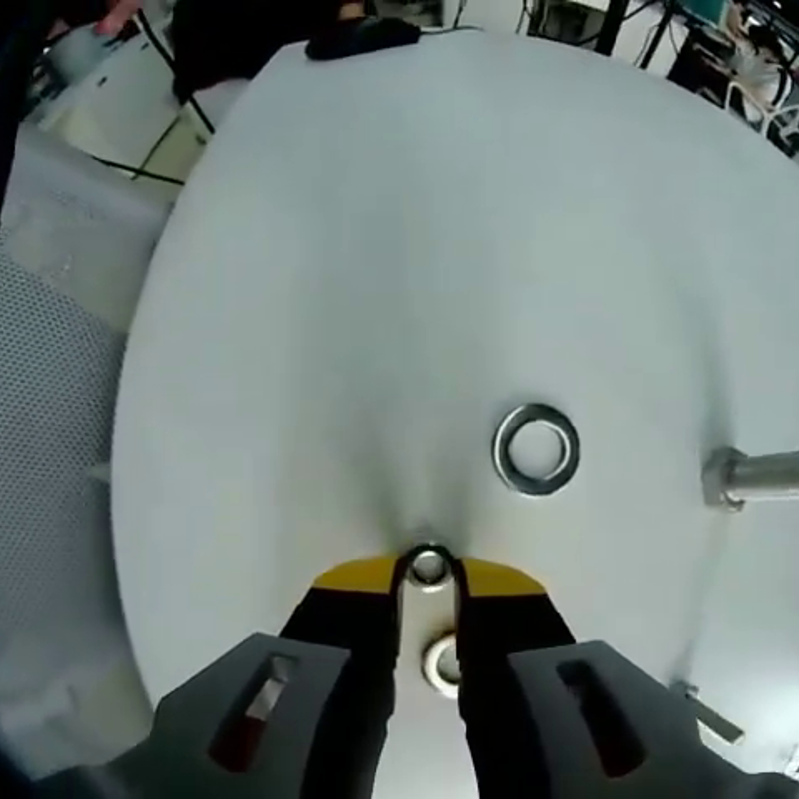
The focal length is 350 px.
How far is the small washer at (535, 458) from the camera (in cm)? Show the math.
Real size ~ 3.4 cm
Endpoints: (535, 403), (535, 495)
Apparent size = 495 - 403 = 92 px
Distance = focal length * real size / apparent size = 350 * 3.4 / 92 = 12.9 cm
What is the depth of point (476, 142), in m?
0.158
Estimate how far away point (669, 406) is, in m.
0.127
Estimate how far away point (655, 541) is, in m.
0.116
